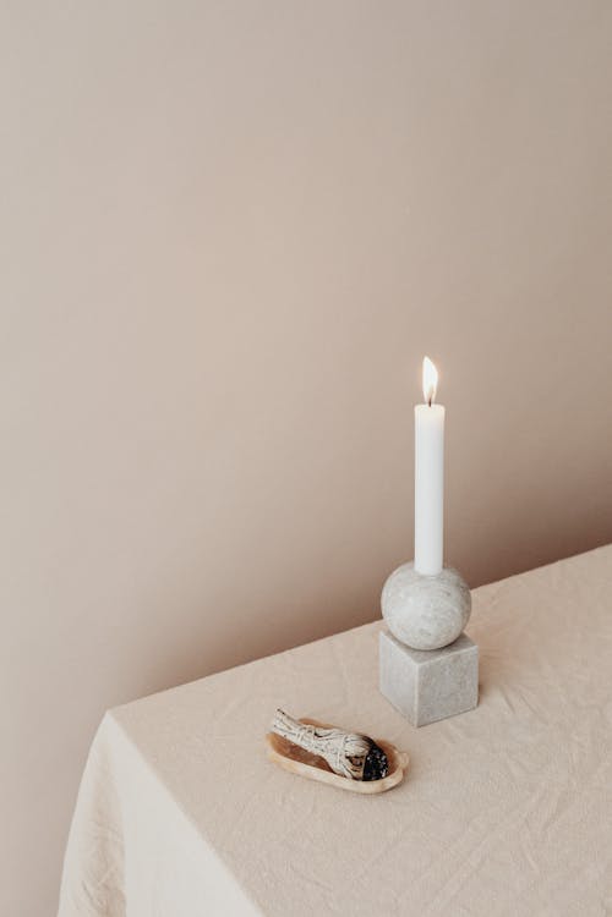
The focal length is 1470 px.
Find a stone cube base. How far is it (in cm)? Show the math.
Position in the image: (429, 679)
Edge pixels: (380, 671), (477, 685)
Size in pixels = √((477 − 380)² + (685 − 671)²) = 98 px
Real size ≈ 7.6 cm
Distance from the camera = focal length × real size / size in pixels = 1470 × 7.6 / 98 = 114.0 cm
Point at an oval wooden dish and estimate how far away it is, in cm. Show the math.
Position in the image: (323, 768)
Edge pixels: (268, 751), (403, 777)
Size in pixels = √((403 − 268)² + (777 − 751)²) = 137 px
Real size ≈ 10.0 cm
Distance from the camera = focal length × real size / size in pixels = 1470 × 10.0 / 137 = 107.3 cm
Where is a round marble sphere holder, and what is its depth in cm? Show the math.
Position in the image: (427, 646)
Edge pixels: (413, 564), (433, 721)
Size in pixels = √((433 − 413)² + (721 − 564)²) = 158 px
Real size ≈ 12.2 cm
Distance from the camera = focal length × real size / size in pixels = 1470 × 12.2 / 158 = 113.5 cm
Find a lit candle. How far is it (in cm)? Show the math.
Position in the image: (427, 477)
Edge pixels: (427, 357), (427, 575)
Size in pixels = 575 − 357 = 218 px
Real size ≈ 16.5 cm
Distance from the camera = focal length × real size / size in pixels = 1470 × 16.5 / 218 = 111.3 cm
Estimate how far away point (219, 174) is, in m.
1.242
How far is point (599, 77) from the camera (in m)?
1.436
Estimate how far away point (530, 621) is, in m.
1.263
